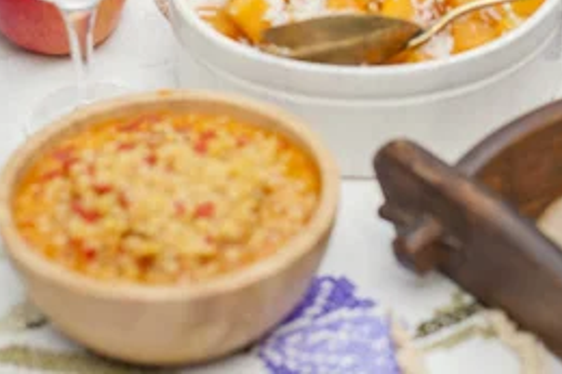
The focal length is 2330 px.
Seen from the camera, pixel (532, 37) lies further off than the wooden bowl at pixel (171, 308) by about 17.6 centimeters.
Between the wooden bowl at pixel (171, 308) and the white ceramic bowl at pixel (394, 89), the distance is 19.1 centimeters.
The white ceramic bowl at pixel (394, 89) appears at a camera distance of 115.6 centimeters.
Pixel (29, 85) is at a depth of 126.2 centimeters.
Looking through the camera, pixel (355, 74) is about 114.8 centimeters away.
